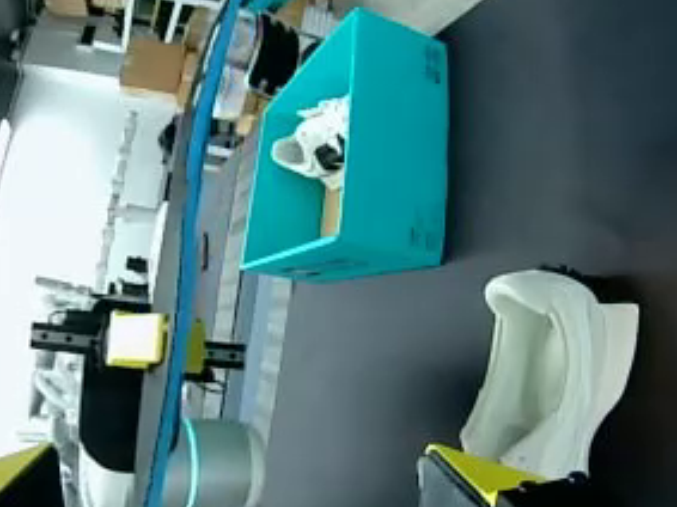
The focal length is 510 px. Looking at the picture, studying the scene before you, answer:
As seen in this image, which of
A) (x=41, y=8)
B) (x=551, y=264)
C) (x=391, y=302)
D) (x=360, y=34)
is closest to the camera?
(x=551, y=264)

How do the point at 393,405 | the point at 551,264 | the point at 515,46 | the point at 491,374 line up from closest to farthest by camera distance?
the point at 491,374
the point at 551,264
the point at 515,46
the point at 393,405

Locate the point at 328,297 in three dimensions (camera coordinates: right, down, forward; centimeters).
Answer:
(-1.5, 7.3, 83.7)

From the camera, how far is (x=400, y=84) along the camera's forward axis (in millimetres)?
581

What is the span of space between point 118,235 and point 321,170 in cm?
368.2

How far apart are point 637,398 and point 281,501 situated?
2.324 feet

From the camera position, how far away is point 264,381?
3.441 ft

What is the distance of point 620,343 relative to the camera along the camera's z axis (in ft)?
1.079

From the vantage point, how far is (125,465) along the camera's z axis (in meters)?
0.281

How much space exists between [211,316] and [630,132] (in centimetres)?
145.5

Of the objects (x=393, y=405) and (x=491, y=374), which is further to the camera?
(x=393, y=405)

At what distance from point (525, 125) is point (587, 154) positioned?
0.095 metres

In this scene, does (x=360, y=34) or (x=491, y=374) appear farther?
(x=360, y=34)

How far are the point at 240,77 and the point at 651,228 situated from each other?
2.787 metres

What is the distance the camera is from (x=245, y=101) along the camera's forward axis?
285.5 cm

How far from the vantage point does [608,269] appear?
369 mm

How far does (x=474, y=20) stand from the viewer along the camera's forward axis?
0.577 m

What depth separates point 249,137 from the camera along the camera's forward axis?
161.9 cm

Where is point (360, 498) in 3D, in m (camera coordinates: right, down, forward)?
(0.039, 0.326, 0.621)

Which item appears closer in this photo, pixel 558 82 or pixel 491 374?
pixel 491 374

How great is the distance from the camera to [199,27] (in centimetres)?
273.8

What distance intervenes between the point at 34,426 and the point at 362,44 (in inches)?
58.00

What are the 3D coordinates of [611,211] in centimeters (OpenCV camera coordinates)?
(23.0, -3.6, 37.6)
